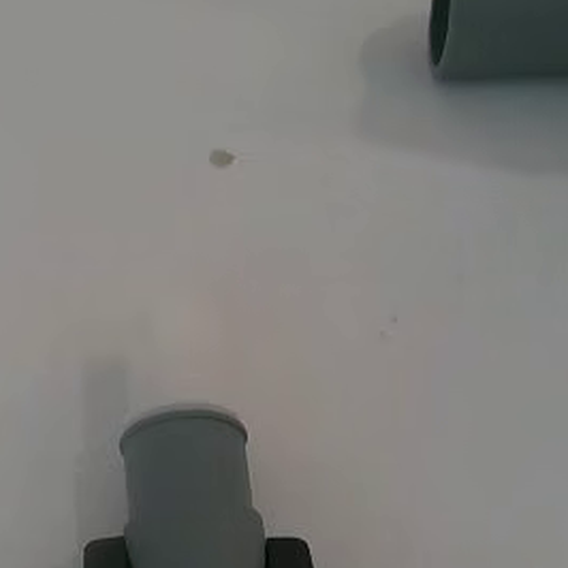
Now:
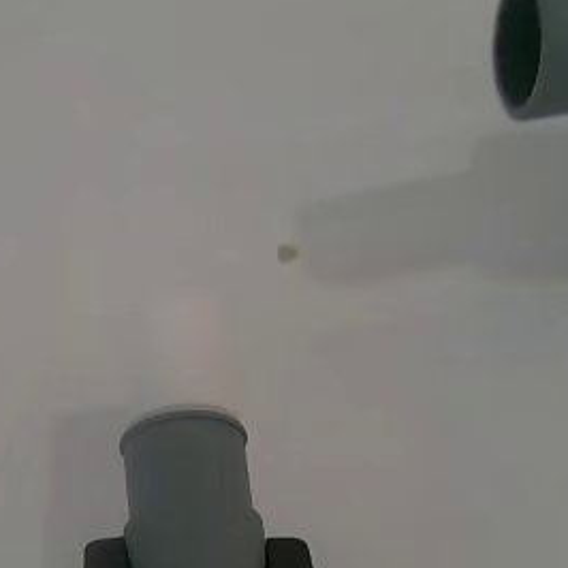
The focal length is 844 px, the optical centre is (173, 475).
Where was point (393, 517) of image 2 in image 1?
[328, 427]
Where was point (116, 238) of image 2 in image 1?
[47, 129]
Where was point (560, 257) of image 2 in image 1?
[504, 190]
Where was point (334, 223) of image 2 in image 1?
[279, 137]
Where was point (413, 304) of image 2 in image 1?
[356, 221]
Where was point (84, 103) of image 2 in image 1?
out of view
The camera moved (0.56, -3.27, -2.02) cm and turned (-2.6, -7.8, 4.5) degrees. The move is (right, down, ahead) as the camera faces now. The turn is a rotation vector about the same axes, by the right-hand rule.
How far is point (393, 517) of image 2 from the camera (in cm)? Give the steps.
Match in image 1: (328, 427)
Lens distortion: small
Corrected for the turn = (328, 427) rotated by (2.6, 7.8, -4.5) degrees = (445, 369)
Parallax in y = 369 - 517 = -148 px
Pixels from centre = 369 - 475 = -106 px
Depth = (focal length * move down - pixels from centre * move ahead) / parallax = (844 * (-3.27) - (-106) * (-2.02)) / (-148) = (-2759.88 - 214.12) / (-148) = -2974 / (-148) = 20.1 cm
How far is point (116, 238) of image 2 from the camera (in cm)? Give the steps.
Match in image 1: (47, 129)
Lens distortion: small
Corrected for the turn = (47, 129) rotated by (2.6, 7.8, -4.5) degrees = (133, 95)
Parallax in y = 95 - 238 = -143 px
Pixels from centre = 95 - 475 = -380 px
Depth = (focal length * move down - pixels from centre * move ahead) / parallax = (844 * (-3.27) - (-380) * (-2.02)) / (-143) = (-2759.88 - 767.6) / (-143) = -3527.48 / (-143) = 24.7 cm
